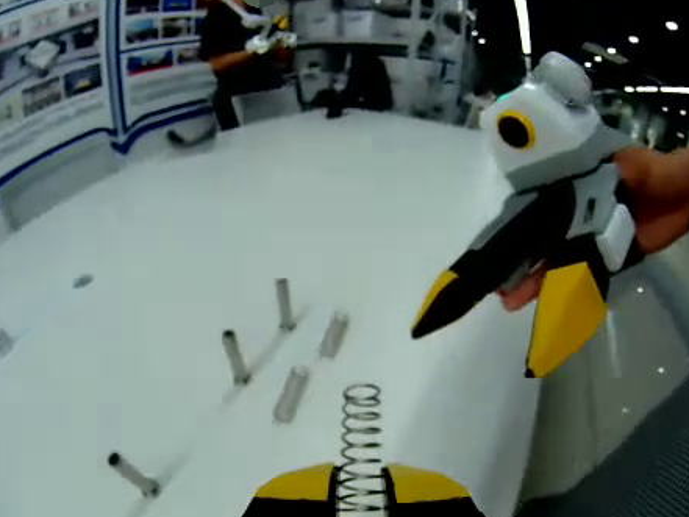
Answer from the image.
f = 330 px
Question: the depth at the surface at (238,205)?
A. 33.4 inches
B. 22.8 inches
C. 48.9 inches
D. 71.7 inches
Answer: B

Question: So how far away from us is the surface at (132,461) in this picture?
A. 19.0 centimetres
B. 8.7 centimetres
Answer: A

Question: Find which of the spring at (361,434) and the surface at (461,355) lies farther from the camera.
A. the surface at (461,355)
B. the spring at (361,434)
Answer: A

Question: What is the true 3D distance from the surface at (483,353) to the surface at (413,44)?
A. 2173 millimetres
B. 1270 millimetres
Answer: A

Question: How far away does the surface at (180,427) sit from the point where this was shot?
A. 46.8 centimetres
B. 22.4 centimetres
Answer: B

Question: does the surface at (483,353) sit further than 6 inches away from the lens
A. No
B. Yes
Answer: B

